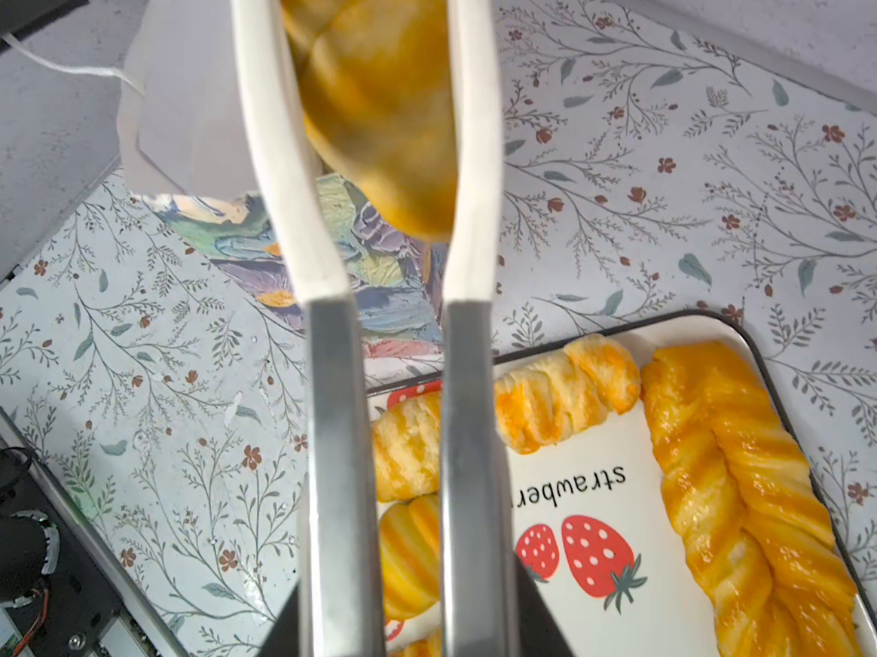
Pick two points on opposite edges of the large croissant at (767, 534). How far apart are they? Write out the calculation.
Actual size ~ 9.4 cm
Edges: (688, 564), (827, 513)
Size in pixels = sqrt((827 - 688)**2 + (564 - 513)**2) = 148 px
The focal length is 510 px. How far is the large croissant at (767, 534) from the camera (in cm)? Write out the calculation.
Depth = focal length * actual size / size in pixels = 510 * 9.4 / 148 = 32.4 cm
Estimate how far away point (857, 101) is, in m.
0.47
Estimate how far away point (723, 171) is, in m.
0.46
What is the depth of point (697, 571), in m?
0.34
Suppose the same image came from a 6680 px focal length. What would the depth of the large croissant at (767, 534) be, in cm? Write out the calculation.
Depth = focal length * actual size / size in pixels = 6680 * 9.4 / 148 = 424.3 cm
